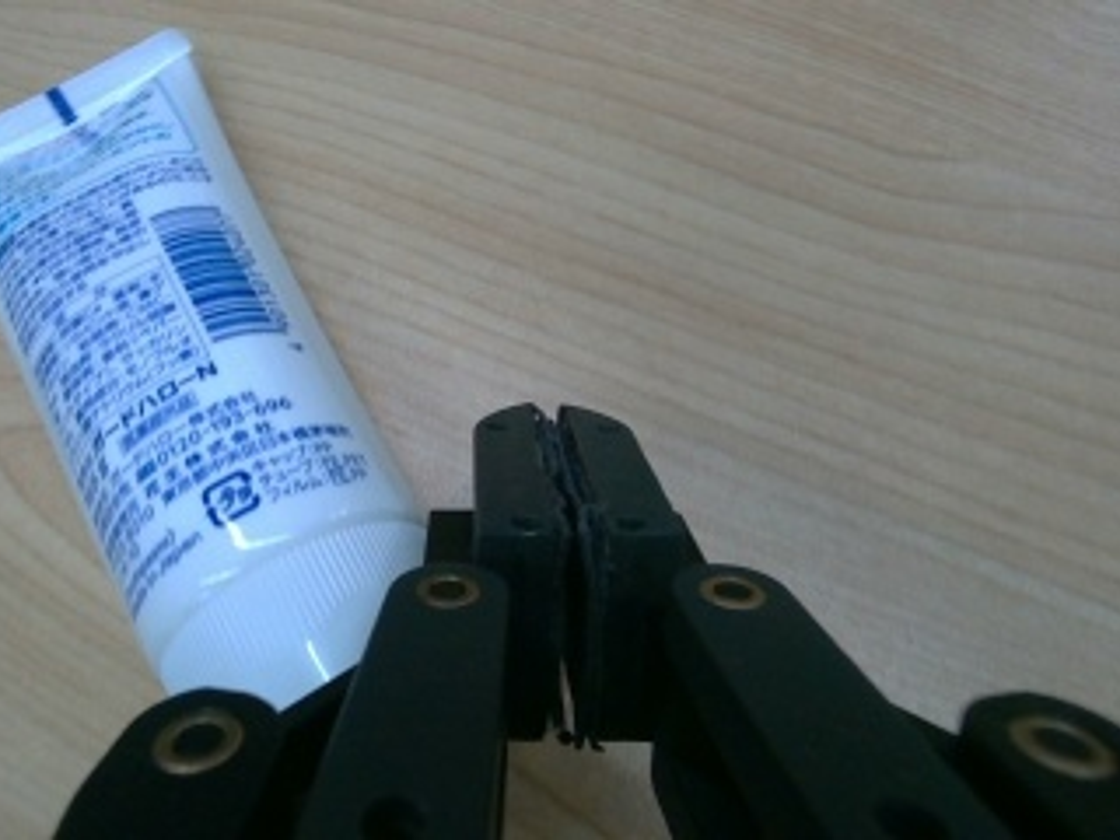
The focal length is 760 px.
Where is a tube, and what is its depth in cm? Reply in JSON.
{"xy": [250, 505], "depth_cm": 11.5}
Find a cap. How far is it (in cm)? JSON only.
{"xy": [274, 638], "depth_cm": 9.0}
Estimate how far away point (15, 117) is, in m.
0.15
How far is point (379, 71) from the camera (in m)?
0.17
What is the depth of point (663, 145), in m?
0.15
